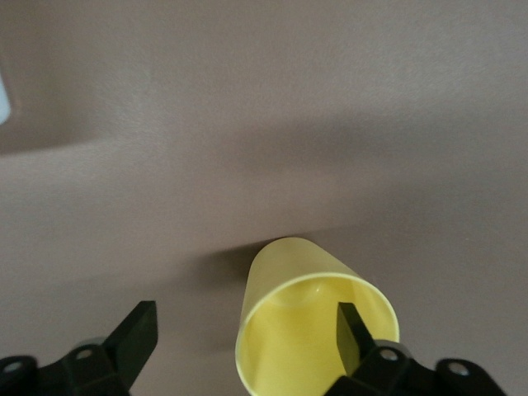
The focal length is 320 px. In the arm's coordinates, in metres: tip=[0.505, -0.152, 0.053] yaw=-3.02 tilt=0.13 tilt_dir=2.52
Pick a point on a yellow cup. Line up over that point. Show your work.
Yellow cup: at (286, 352)
Going straight down, the gripper lands at: (246, 322)
Offset right in the picture: about 0.021 m
Offset up in the picture: about -0.023 m
Picture right, in the arm's axes = (cos(yaw), sin(yaw)) = (cos(-3.02), sin(-3.02)) = (-0.993, -0.121)
Picture up, in the arm's axes = (-sin(yaw), cos(yaw)) = (0.121, -0.993)
Move = offset right * picture right + offset up * picture up = 0.021 * (-0.993, -0.121) + (-0.023) * (0.121, -0.993) = (-0.024, 0.020) m
Target = tip + move = (0.505, -0.152) + (-0.024, 0.020) = (0.481, -0.132) m
Distance to move = sqrt((-0.024)^2 + 0.020^2) = 0.031 m
Lined up before the move (within 0.02 m)? 0.031 >= 0.02, so no
